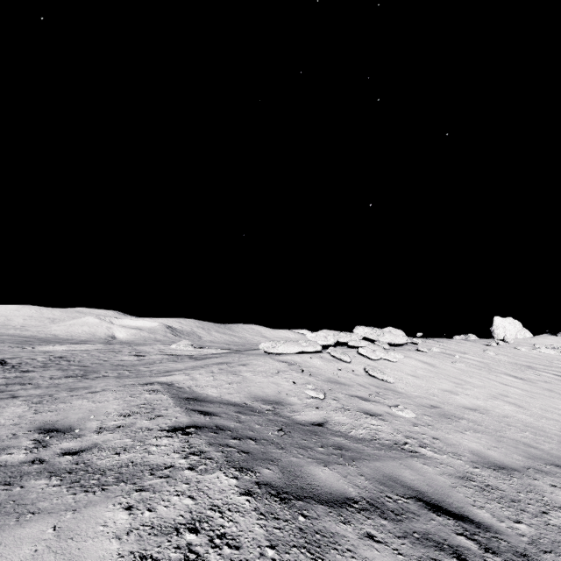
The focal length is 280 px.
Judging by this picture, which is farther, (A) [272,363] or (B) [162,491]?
(A) [272,363]

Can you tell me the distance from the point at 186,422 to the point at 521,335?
35.9 meters

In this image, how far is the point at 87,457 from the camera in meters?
3.58

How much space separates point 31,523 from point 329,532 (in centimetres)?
240

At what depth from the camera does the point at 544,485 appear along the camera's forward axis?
173 inches

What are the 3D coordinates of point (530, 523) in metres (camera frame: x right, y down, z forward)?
(2.99, 2.91, 3.35)

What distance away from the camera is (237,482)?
110 inches

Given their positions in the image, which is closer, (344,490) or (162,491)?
(162,491)

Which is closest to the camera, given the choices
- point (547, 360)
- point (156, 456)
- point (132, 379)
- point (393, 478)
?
point (156, 456)

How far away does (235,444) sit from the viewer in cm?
382

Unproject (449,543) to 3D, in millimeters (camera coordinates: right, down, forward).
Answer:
(1599, 2488, 2658)

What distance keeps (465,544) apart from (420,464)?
5.56ft

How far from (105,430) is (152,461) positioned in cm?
172

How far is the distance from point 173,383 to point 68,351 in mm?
26265

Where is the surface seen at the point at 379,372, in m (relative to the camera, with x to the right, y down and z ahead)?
(3.38, 3.11, 9.52)

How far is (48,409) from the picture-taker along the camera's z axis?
235 inches

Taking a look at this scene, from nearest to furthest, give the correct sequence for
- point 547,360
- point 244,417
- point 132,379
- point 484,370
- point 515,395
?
point 244,417
point 132,379
point 515,395
point 484,370
point 547,360

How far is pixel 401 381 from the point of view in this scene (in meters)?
9.67

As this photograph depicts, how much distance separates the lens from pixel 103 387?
305 inches

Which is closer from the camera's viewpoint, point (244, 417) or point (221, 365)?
point (244, 417)

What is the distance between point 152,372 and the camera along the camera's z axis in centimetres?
1026

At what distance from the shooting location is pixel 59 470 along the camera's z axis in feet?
10.7

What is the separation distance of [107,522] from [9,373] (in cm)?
1436
